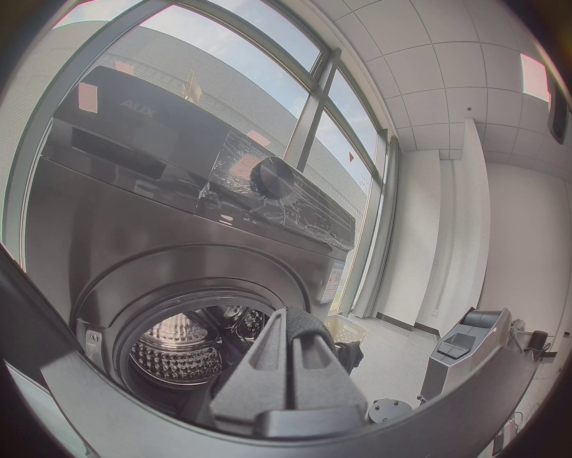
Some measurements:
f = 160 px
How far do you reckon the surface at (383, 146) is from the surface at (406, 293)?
2.190 meters

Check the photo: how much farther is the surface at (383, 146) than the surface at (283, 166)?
1.739 meters

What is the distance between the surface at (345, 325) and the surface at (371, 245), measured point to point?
1.400 meters

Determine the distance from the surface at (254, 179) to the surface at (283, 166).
0.049 meters

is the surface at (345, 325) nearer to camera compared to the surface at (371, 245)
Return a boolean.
true

